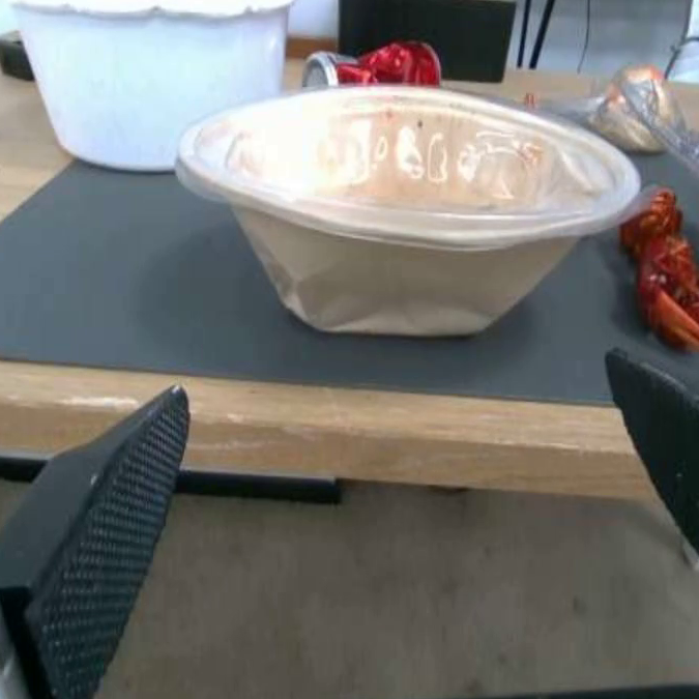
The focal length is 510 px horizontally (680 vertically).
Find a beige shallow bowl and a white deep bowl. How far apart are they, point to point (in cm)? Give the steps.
Beige shallow bowl: at (410, 211), depth ≈ 18.3 cm
White deep bowl: at (151, 61), depth ≈ 34.1 cm
Offset in the image plane ≈ 19.0 cm
Depth offset = 34.1 − 18.3 = 15.8 cm
Total distance = √(offset in the image plane² + depth offset²) = √(19.0² + 15.8²) = 24.7 cm
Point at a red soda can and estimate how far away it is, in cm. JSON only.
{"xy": [382, 64], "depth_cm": 48.5}
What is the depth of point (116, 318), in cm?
25.8
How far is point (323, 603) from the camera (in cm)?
101.7
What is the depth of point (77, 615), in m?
0.07
